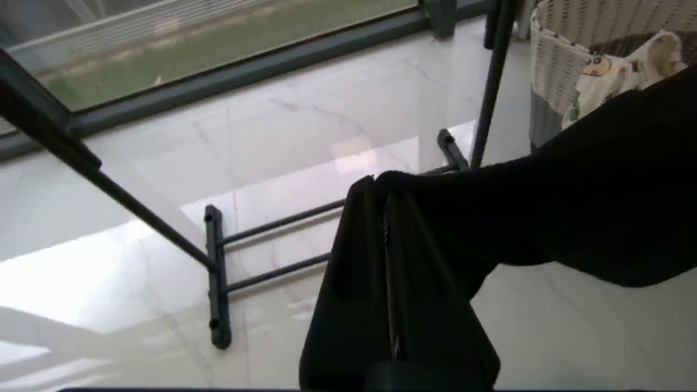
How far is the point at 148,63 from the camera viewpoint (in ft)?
4.330

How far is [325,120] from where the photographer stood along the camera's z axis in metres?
1.238

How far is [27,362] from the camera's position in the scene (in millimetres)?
928

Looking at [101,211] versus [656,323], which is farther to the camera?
[101,211]

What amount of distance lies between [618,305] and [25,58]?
1.874 m

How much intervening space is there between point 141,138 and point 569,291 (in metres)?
1.438

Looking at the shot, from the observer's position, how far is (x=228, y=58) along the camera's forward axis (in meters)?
1.373

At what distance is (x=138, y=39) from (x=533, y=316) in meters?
1.472

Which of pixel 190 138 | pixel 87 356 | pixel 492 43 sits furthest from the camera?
pixel 190 138

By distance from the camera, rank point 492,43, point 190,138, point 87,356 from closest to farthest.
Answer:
point 492,43
point 87,356
point 190,138

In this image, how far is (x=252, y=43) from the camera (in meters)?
1.348

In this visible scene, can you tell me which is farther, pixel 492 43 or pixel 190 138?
pixel 190 138

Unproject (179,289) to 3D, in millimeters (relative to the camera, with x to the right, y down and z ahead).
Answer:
(-445, 247, 972)

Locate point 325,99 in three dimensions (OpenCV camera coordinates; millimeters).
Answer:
(-65, -356, 1292)

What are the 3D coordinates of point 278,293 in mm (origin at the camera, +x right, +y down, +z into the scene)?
(-167, 245, 921)

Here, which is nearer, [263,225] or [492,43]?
[492,43]

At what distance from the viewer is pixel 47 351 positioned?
3.069 ft

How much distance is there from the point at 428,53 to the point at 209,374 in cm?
125.3

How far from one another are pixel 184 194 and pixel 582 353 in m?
1.144

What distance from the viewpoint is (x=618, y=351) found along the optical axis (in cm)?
73.7

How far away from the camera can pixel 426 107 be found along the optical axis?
47.05 inches

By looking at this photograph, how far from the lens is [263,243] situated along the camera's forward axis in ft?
3.306

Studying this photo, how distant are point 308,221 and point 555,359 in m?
0.668
